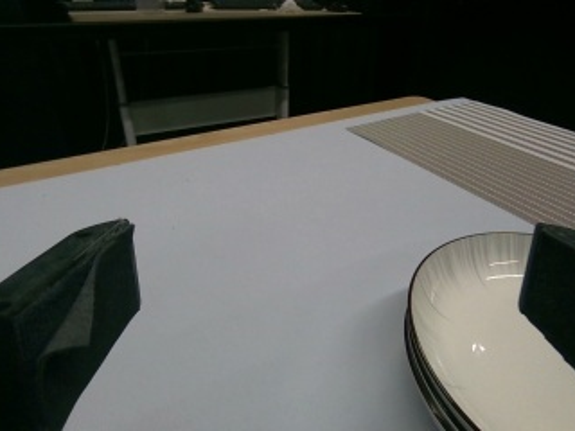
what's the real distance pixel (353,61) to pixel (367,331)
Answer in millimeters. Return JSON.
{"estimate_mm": 1659}
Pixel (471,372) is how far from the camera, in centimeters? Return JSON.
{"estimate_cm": 21.3}
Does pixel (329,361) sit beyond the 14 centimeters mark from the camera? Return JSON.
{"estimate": true}
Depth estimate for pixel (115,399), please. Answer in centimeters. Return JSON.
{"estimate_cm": 20.3}
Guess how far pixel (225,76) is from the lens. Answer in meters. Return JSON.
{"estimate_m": 1.750}
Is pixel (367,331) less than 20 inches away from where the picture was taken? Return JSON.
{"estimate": true}
